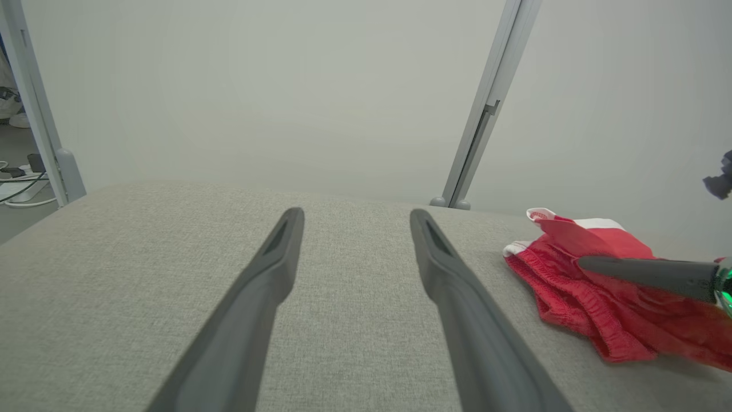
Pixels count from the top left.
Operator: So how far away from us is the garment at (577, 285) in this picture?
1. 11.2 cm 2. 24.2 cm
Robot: 2
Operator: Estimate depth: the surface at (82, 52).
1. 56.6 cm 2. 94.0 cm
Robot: 1
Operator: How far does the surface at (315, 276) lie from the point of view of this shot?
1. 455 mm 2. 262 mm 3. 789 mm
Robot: 2
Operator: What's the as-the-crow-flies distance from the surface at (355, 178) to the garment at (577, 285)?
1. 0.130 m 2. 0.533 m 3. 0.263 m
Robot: 2
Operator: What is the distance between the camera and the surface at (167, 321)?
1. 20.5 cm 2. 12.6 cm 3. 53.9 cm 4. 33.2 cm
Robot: 1
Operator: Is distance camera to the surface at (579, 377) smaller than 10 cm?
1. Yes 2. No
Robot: 2
